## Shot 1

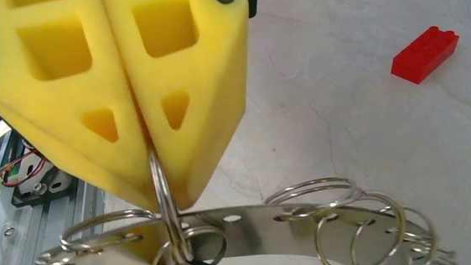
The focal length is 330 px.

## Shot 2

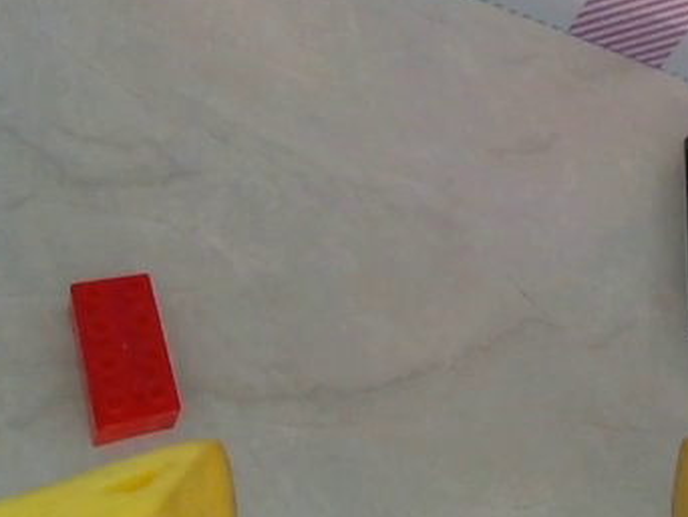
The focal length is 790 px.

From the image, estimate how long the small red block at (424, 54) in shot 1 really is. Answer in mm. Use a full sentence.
At full length, the small red block at (424, 54) in shot 1 measures close to 68 millimeters.

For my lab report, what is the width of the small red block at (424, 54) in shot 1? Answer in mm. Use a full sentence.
From the image, the width of the small red block at (424, 54) in shot 1 is estimated at 35 millimeters.

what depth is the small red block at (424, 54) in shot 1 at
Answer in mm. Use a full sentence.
From the lens, the small red block at (424, 54) in shot 1 is about 323 millimeters away.

